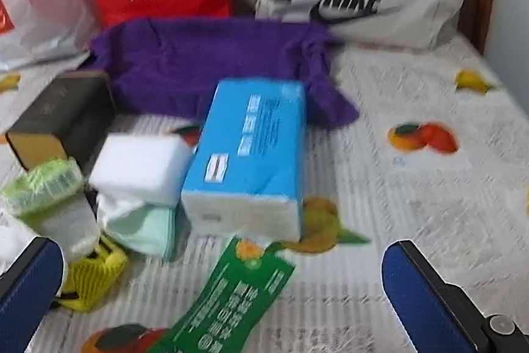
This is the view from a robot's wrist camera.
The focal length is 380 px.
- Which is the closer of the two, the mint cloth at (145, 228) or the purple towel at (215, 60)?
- Going with the mint cloth.
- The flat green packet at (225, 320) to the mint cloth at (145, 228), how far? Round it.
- Looks like 4 inches.
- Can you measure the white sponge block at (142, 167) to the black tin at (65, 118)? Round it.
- About 5 inches, straight-line.
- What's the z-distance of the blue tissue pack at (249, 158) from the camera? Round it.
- That's 12 inches.
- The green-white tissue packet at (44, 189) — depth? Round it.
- I'd say 11 inches.
